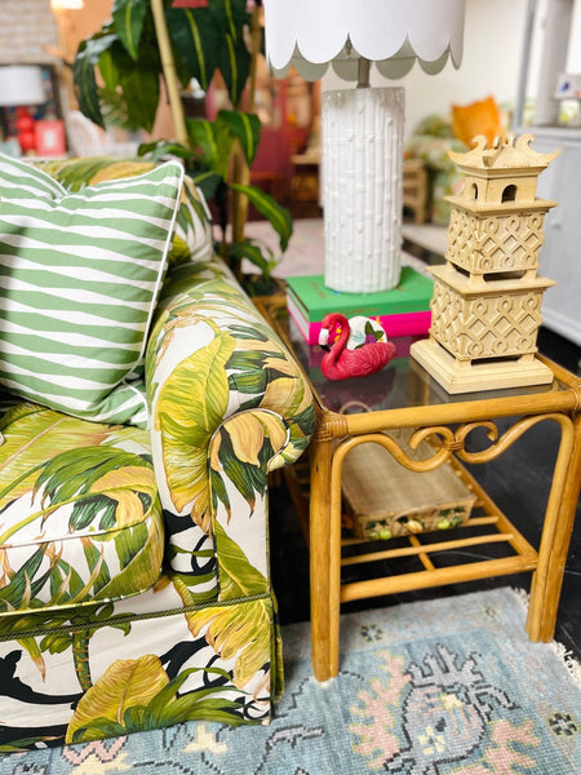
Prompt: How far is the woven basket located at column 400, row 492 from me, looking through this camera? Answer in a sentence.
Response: The woven basket located at column 400, row 492 appears at a camera distance of 84.2in.

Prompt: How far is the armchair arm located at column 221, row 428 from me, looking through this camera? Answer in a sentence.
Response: The armchair arm located at column 221, row 428 appears at a camera distance of 66.6in.

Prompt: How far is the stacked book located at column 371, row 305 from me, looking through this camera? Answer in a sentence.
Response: The stacked book located at column 371, row 305 appears at a camera distance of 81.8in.

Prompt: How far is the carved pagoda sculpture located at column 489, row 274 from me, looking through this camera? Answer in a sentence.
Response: The carved pagoda sculpture located at column 489, row 274 appears at a camera distance of 73.6in.

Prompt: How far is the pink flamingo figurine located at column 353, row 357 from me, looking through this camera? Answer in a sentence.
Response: The pink flamingo figurine located at column 353, row 357 appears at a camera distance of 75.8in.

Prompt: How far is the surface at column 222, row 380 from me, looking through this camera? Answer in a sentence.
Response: The surface at column 222, row 380 appears at a camera distance of 65.9in.

